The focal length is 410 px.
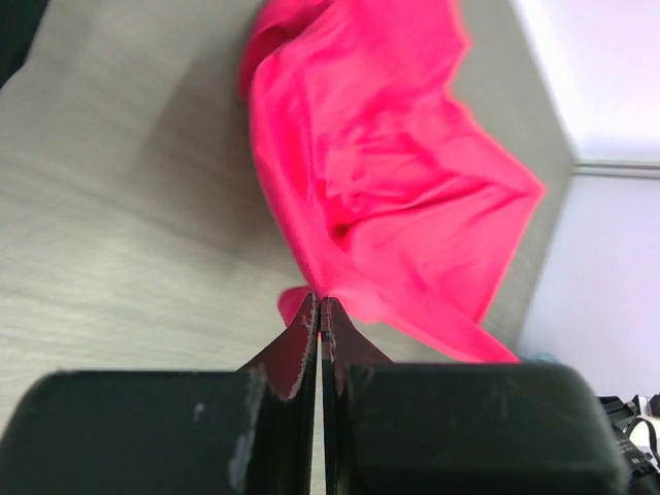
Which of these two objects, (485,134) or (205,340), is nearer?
(205,340)

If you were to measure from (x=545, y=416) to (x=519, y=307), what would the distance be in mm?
847

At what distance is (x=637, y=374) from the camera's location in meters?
0.721

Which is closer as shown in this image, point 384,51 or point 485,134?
point 384,51

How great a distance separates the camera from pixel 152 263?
0.277 m

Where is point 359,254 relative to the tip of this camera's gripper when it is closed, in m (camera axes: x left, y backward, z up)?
(-0.032, -0.254, 0.014)

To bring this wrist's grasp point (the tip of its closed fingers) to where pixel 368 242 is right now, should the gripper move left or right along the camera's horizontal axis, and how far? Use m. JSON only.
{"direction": "right", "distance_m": 0.042}

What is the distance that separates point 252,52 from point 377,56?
0.434 ft

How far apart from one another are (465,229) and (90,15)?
0.480m

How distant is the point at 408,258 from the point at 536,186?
0.345 m

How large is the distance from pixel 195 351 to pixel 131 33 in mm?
221

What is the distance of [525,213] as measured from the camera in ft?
2.219

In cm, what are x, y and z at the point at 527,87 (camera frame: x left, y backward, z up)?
(-31.0, -63.2, 25.6)

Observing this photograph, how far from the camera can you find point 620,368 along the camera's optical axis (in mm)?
740

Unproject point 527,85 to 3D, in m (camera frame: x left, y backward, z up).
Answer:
(-0.309, -0.630, 0.259)

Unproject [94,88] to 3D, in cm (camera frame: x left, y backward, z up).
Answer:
(13.8, -23.3, 9.4)

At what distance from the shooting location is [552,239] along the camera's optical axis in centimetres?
85.7

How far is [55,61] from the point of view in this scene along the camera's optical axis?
21.9cm

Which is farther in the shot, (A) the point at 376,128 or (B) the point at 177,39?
(A) the point at 376,128

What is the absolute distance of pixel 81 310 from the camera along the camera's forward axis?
0.824 ft

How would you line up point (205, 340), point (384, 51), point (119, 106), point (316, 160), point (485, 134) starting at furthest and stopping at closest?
point (485, 134) → point (384, 51) → point (316, 160) → point (205, 340) → point (119, 106)

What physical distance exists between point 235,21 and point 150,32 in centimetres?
6.4

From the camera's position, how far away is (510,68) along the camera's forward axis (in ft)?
1.909

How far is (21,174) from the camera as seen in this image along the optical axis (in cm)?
21.8

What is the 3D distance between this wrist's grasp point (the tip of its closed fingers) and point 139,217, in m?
0.173

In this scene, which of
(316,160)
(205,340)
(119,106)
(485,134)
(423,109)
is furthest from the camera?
(485,134)

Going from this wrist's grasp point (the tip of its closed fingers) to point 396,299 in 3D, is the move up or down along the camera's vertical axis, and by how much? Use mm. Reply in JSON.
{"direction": "down", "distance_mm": 37}
